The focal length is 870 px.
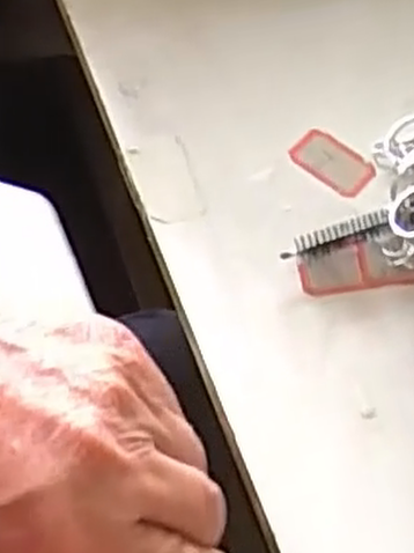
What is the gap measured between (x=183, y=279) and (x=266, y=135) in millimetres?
78

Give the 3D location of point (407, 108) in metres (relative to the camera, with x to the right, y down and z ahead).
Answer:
(0.093, -0.078, 0.391)

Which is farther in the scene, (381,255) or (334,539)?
(381,255)

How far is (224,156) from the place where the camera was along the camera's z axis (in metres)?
0.380

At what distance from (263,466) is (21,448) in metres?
0.119

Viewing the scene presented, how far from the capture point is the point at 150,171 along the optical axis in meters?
0.380

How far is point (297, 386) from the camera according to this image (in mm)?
336

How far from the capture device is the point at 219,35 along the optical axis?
0.414 metres

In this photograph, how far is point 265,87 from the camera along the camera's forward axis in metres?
0.394

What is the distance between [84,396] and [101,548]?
3.8 centimetres

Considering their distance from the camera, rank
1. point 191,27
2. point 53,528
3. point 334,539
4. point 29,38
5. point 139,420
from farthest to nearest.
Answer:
point 29,38 > point 191,27 > point 334,539 > point 139,420 > point 53,528

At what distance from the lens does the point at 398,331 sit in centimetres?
34.3

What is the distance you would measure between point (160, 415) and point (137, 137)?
156mm

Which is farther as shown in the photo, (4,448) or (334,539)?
(334,539)

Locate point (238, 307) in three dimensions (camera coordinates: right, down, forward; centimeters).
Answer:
(1.3, 1.2, 34.7)

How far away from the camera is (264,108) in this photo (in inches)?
15.32

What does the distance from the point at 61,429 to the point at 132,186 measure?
16.4cm

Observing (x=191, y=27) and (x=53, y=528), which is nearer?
(x=53, y=528)

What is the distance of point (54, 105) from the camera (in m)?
1.075

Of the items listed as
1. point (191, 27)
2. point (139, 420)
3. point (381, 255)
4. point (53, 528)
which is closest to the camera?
point (53, 528)

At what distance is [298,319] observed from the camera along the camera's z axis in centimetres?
34.7

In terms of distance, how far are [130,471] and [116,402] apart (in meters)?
0.019

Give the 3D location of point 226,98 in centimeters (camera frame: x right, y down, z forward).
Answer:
(0.9, -8.1, 39.1)
